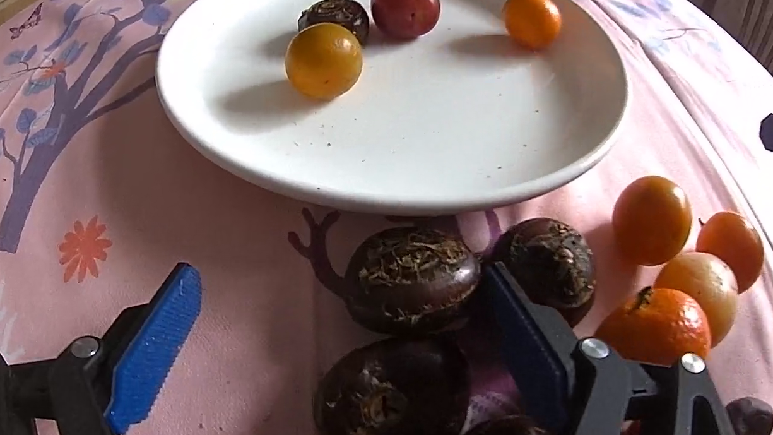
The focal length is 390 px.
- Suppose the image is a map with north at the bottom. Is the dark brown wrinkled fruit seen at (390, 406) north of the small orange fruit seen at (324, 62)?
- Yes
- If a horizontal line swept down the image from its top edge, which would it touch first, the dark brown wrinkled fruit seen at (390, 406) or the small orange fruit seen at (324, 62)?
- The small orange fruit
